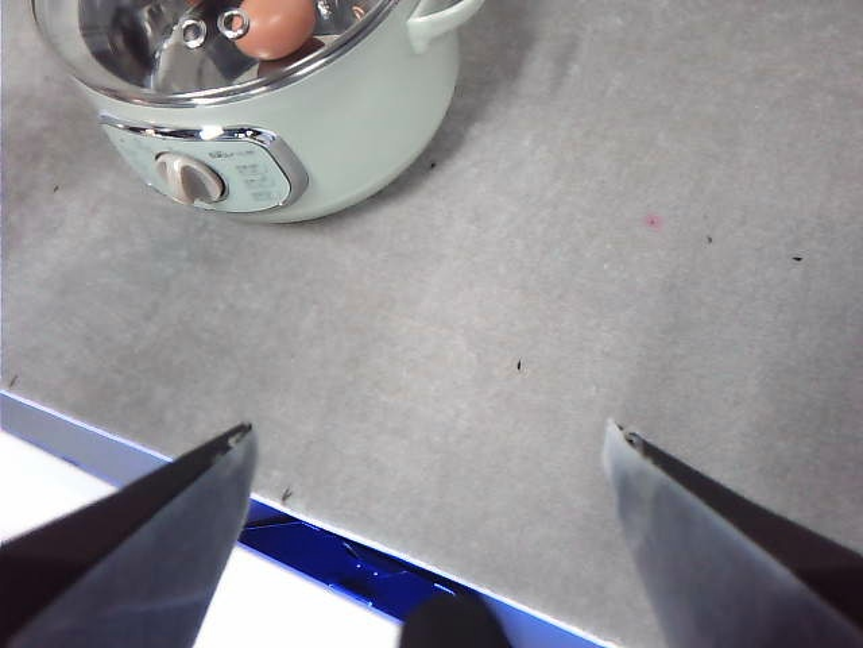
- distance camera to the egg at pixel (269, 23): 38.1 cm.
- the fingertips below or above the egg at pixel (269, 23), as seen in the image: Below.
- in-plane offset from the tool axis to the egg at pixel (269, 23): Left: 10.7 cm, then up: 10.8 cm.
